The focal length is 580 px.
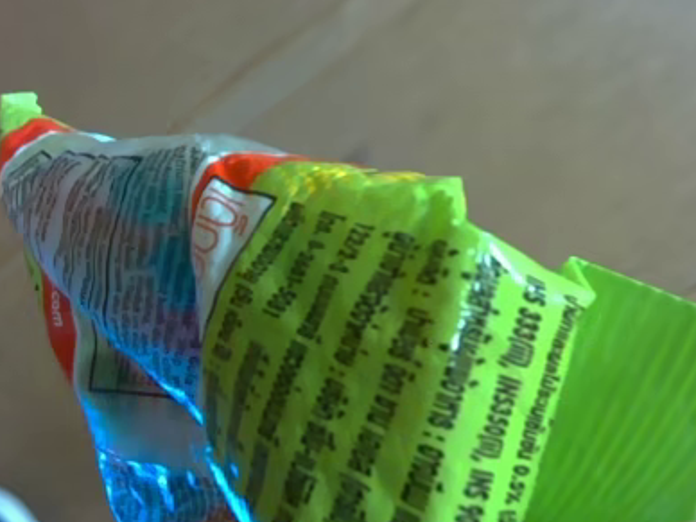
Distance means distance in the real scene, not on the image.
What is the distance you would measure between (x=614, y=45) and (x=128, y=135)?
6.95 inches

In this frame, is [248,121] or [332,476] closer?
[332,476]

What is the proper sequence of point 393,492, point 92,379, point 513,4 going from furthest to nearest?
point 513,4, point 92,379, point 393,492

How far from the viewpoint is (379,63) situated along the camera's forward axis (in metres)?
0.201

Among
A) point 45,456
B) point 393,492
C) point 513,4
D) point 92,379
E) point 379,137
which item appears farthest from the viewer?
point 45,456

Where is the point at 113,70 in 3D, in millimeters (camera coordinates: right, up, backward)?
(-87, 71, -219)

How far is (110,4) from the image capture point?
212 millimetres

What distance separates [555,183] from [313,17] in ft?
0.334

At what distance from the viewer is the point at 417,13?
0.636 ft

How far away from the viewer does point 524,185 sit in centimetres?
20.5

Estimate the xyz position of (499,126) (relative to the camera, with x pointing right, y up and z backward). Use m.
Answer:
(0.052, 0.046, -0.200)

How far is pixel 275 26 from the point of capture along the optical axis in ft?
0.667

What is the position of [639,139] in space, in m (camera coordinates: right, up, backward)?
(0.098, 0.041, -0.193)

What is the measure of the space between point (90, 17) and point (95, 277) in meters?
0.169

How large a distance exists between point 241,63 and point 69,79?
6.9 cm

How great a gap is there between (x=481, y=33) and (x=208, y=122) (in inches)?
4.03

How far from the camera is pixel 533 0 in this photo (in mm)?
186

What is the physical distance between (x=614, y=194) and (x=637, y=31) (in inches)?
2.09

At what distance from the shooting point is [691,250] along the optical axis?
20.1 cm

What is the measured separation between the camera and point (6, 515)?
19.3 centimetres

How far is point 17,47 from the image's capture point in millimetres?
223

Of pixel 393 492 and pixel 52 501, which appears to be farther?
pixel 52 501
